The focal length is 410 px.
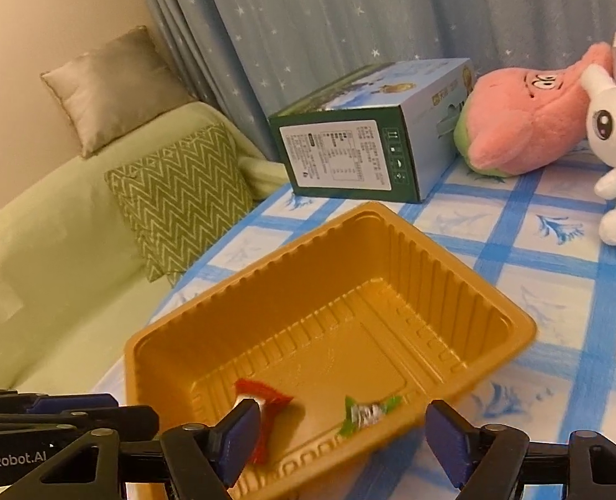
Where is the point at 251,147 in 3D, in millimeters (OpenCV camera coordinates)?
(-203, -367, 1435)

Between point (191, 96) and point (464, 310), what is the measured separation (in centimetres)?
141.1

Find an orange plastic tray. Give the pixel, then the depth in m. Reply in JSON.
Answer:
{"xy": [461, 281], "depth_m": 0.274}

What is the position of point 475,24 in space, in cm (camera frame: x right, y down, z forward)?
(29.4, -43.3, 64.5)

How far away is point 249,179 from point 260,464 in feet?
3.85

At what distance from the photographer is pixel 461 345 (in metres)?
0.29

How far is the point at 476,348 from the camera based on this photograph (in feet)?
0.89

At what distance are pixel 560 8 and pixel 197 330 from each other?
0.71 metres

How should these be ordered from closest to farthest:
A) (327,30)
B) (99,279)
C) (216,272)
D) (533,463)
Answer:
(533,463) → (216,272) → (327,30) → (99,279)

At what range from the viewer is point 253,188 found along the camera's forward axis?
1.37 m

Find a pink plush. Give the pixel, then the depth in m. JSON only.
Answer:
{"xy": [527, 109], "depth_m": 0.409}

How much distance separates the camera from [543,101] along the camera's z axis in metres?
0.40

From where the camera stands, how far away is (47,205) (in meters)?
1.10

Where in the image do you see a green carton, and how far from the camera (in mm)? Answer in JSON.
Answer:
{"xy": [372, 142], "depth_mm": 477}

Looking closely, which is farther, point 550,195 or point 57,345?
point 57,345

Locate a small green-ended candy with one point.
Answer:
(369, 413)

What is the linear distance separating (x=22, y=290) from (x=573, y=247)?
53.93 inches

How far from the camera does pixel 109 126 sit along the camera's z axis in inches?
48.10

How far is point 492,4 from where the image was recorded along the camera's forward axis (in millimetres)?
569

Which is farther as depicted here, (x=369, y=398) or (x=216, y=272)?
(x=216, y=272)

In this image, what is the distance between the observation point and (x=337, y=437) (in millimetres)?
276
